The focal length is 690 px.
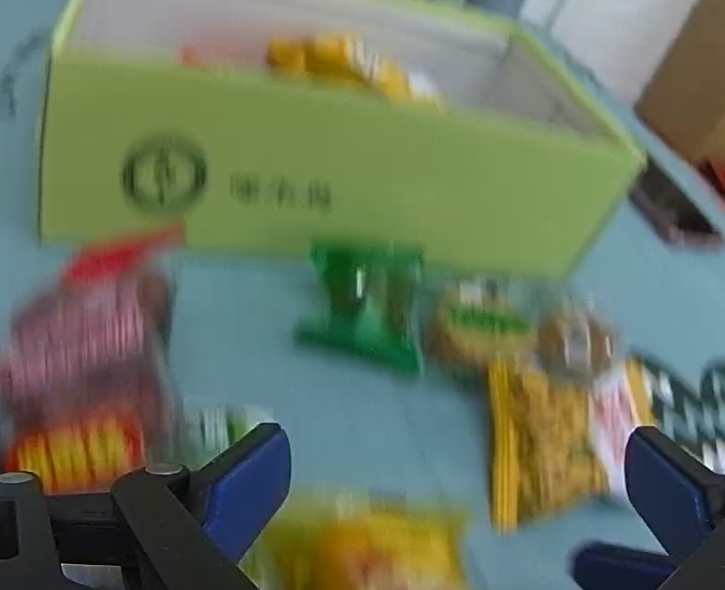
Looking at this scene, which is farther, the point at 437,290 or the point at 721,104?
the point at 721,104

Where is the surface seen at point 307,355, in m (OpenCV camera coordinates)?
(-0.023, 0.024, 0.279)

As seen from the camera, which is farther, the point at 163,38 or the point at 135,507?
the point at 163,38

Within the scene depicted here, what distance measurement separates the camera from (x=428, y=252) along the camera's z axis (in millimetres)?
330

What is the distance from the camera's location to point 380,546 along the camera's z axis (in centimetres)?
18.2

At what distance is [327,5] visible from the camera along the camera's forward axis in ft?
1.263

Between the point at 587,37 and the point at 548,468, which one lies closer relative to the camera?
the point at 548,468

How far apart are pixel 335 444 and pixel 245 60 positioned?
0.251 m

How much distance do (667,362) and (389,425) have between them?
189 mm

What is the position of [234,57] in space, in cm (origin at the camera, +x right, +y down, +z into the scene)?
(-8.0, -14.1, 39.4)

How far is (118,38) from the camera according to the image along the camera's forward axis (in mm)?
365

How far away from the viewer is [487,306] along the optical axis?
0.310 m

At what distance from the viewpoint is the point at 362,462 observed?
0.250 m

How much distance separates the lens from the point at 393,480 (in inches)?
9.79

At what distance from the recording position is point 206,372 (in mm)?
256

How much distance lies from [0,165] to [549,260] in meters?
0.286

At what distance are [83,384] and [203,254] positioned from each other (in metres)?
0.114

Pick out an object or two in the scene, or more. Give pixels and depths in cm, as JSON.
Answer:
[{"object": "small green packet", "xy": [364, 301], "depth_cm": 27.0}, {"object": "green box", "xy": [304, 176], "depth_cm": 28.1}, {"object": "yellow-and-white packet", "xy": [549, 435], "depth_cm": 25.8}, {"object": "red striped packet", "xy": [87, 379], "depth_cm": 19.4}]
